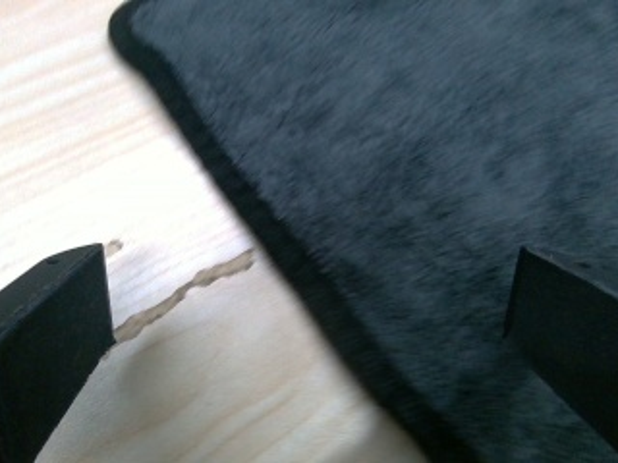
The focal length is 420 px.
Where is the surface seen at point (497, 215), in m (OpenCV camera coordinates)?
(0.046, -0.004, 0.109)

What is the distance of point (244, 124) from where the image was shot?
0.137m

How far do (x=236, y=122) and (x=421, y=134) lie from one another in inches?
2.30

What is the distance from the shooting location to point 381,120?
0.127 metres

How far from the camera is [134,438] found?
0.094 meters

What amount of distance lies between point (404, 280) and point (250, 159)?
6.2 cm

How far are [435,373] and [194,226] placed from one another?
0.242 feet

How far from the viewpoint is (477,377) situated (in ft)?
0.296

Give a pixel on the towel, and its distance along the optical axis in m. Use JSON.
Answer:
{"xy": [458, 174], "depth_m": 0.115}

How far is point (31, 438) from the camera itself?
0.061 m

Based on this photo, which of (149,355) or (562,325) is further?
(149,355)

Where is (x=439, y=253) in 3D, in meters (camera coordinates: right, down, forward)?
(0.031, 0.005, 0.103)

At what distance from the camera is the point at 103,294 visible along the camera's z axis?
0.083 m

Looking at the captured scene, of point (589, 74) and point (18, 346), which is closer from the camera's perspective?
point (18, 346)

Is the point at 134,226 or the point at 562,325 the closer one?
the point at 562,325

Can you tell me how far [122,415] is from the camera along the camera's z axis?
0.316ft

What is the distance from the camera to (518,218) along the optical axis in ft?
0.358

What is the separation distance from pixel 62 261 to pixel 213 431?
2.06 inches
